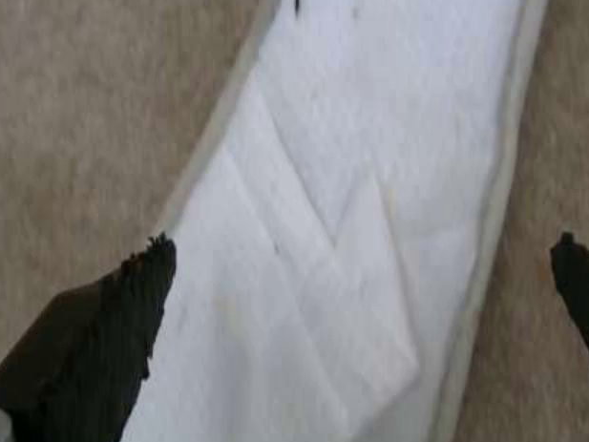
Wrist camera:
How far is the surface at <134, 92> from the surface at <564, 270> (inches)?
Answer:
6.0 in
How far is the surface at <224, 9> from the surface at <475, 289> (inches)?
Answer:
4.6 in
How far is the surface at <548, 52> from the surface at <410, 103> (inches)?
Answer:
1.9 in
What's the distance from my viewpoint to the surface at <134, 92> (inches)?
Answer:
7.2 in
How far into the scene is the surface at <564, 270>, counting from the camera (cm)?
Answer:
11.1 cm
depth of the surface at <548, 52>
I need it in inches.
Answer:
5.9 in
